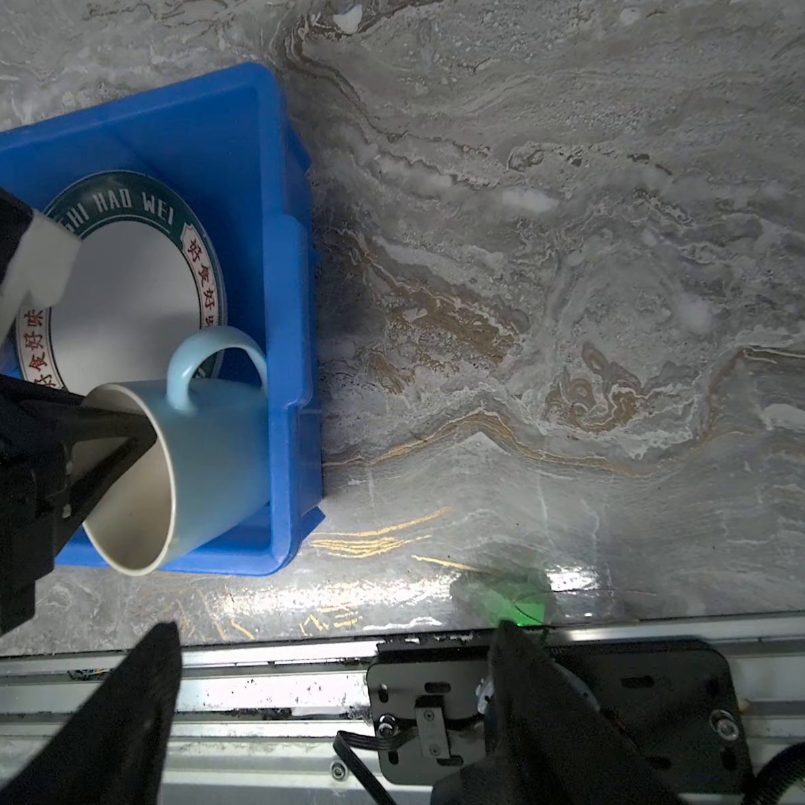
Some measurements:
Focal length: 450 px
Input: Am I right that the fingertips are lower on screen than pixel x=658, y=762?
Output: No.
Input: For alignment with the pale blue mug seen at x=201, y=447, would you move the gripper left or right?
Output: For the pale blue mug seen at x=201, y=447, it's left.
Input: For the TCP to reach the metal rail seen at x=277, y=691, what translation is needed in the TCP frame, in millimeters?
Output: It's 38 mm left, 234 mm down and 134 mm forward.
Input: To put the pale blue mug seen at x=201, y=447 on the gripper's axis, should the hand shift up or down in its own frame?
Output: In gripper coordinates, the vertical direction toward the pale blue mug seen at x=201, y=447 is down.
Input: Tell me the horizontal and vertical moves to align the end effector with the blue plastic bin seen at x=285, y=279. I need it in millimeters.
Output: Shift 22 mm left and 33 mm up.
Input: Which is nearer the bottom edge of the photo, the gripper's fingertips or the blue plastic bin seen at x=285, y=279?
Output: The gripper's fingertips are closer to the bottom edge than the blue plastic bin seen at x=285, y=279.
